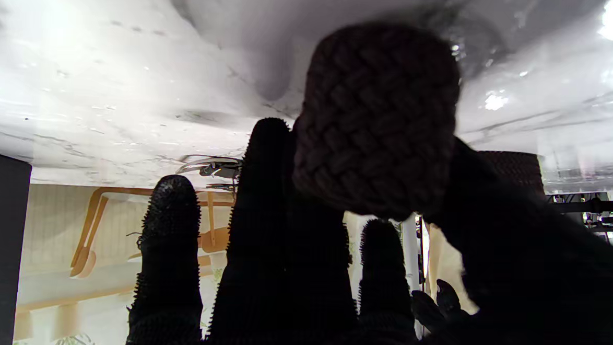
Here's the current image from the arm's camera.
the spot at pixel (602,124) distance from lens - 14.2 centimetres.
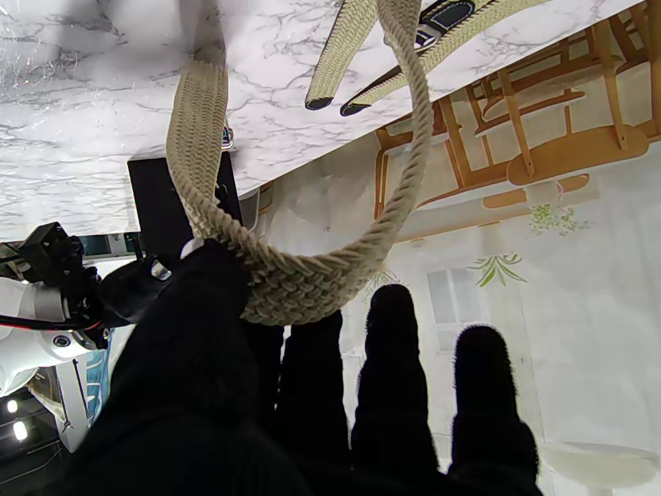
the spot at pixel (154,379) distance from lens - 5.7 centimetres.
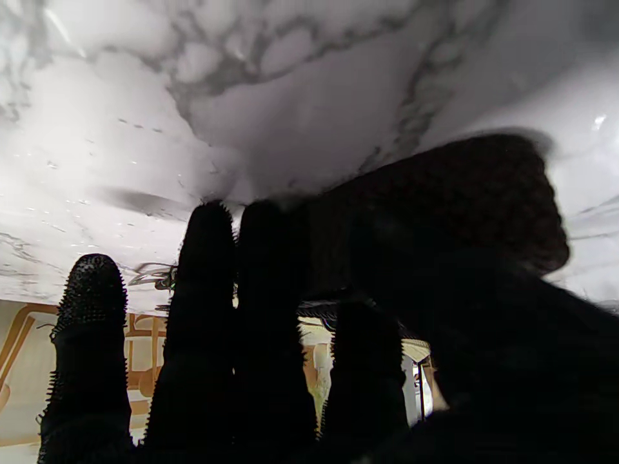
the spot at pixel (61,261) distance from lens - 20.7 centimetres.
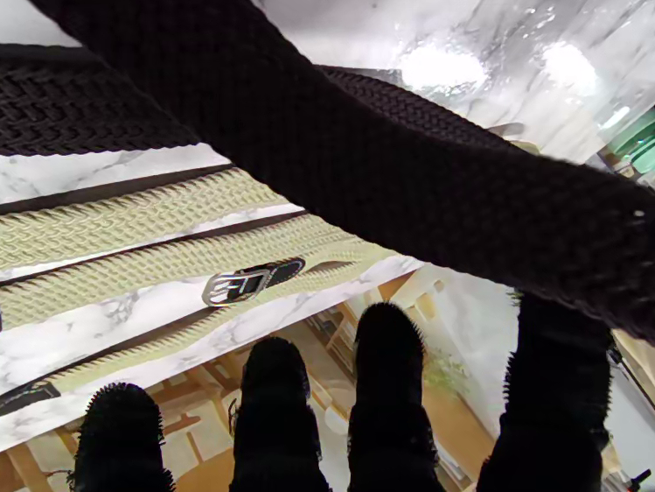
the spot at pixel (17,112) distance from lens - 14.1 centimetres.
